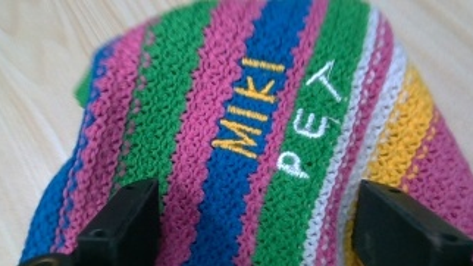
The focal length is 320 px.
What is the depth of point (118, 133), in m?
0.10
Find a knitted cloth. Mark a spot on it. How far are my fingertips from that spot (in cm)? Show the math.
Where the fingertips would meet: pixel (250, 200), depth ≈ 11.2 cm
Knitted cloth: pixel (257, 99), depth ≈ 9.4 cm
Ahead = object depth - fingertip depth = 9.4 - 11.2 = -1.8 cm
Right of the fingertips ≈ 0.1 cm
Down from the fingertips ≈ -3.1 cm
Straight-line distance = √(ahead² + right² + down²) = √((-1.8)² + 0.1² + (-3.1)²) = 3.6 cm
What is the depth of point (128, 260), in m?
0.07
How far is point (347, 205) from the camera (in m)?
0.09
